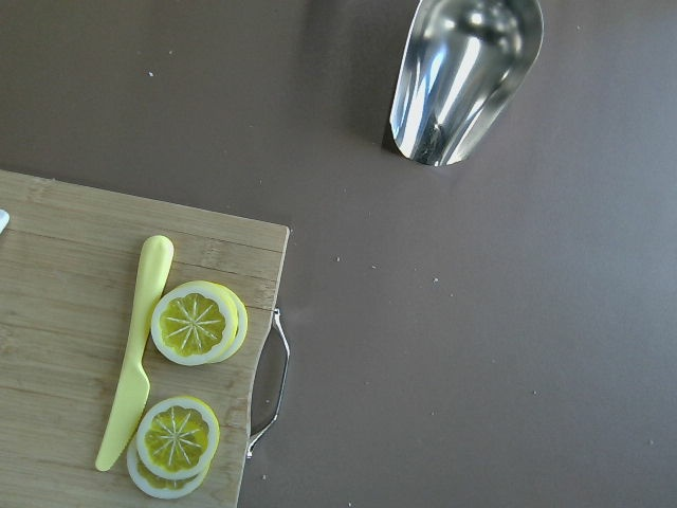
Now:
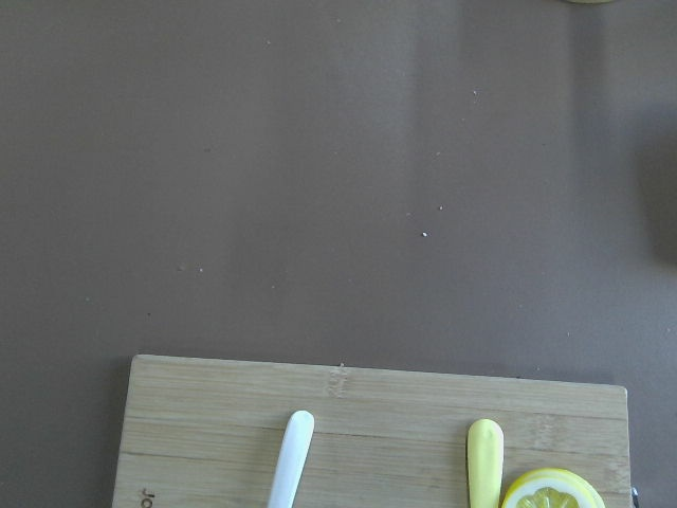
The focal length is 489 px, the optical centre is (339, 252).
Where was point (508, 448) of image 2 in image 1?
[178, 262]
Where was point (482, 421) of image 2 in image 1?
[157, 237]
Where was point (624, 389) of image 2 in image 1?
[287, 229]
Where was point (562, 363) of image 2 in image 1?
[250, 205]
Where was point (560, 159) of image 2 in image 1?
[288, 27]
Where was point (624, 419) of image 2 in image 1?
[280, 252]
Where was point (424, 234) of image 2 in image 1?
[150, 73]
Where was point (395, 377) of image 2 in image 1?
[90, 192]
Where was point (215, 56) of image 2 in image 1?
out of view
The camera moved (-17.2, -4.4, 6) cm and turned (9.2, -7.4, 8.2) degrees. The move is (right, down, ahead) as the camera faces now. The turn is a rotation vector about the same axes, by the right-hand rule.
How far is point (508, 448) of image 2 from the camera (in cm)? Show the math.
In image 1: (178, 262)
Lens distortion: small
With the camera's turn undone = (178, 262) rotated by (-9.2, 7.4, -8.2) degrees = (252, 358)
Shift in x = 252 - 508 = -256 px
Pixels from centre = 252 - 339 = -87 px
Depth = (focal length * move right - pixels from centre * move ahead) / shift = (489 * (-17.2) - (-87) * 6) / (-256) = (-8410.8 - (-522)) / (-256) = -7888.8 / (-256) = 30.8 cm
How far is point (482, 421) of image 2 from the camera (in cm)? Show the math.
In image 1: (157, 237)
Lens distortion: small
With the camera's turn undone = (157, 237) rotated by (-9.2, 7.4, -8.2) degrees = (229, 336)
Shift in x = 229 - 482 = -253 px
Pixels from centre = 229 - 339 = -110 px
Depth = (focal length * move right - pixels from centre * move ahead) / shift = (489 * (-17.2) - (-110) * 6) / (-253) = (-8410.8 - (-660)) / (-253) = -7750.8 / (-253) = 30.6 cm
